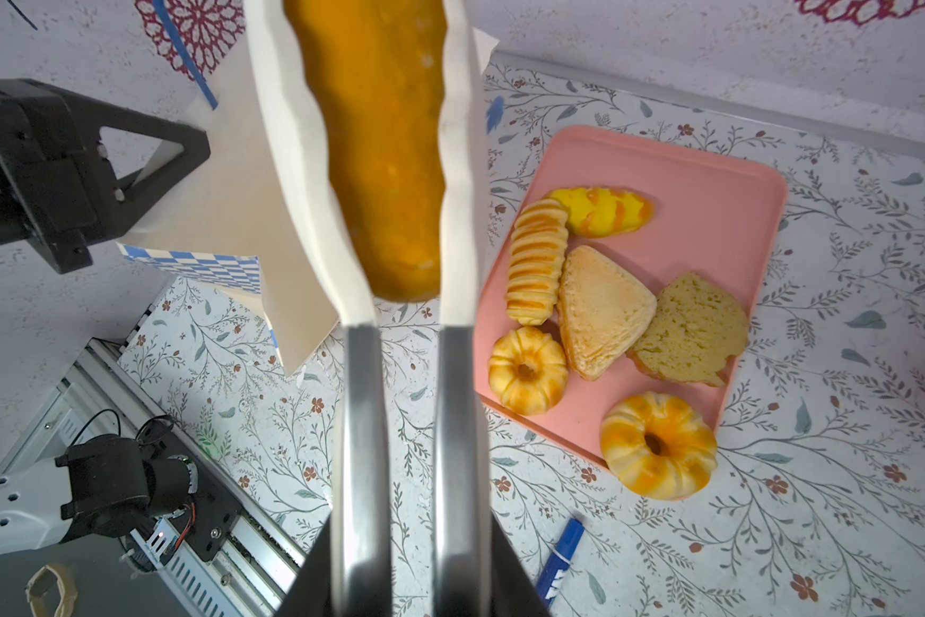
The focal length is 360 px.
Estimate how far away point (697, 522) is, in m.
0.34
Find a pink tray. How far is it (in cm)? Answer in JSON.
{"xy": [718, 197], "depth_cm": 42.5}
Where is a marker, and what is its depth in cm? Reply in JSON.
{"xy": [551, 576], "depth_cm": 33.8}
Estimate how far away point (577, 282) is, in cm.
39.4
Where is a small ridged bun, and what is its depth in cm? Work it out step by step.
Location: (657, 443)
Endpoints: (621, 482), (695, 412)
Size in pixels = sqrt((695 - 621)^2 + (482 - 412)^2) = 102 px
Actual size ≈ 8.9 cm
Depth = focal length * actual size / size in pixels = 360 * 8.9 / 102 = 31.4 cm
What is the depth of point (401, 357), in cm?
46.4
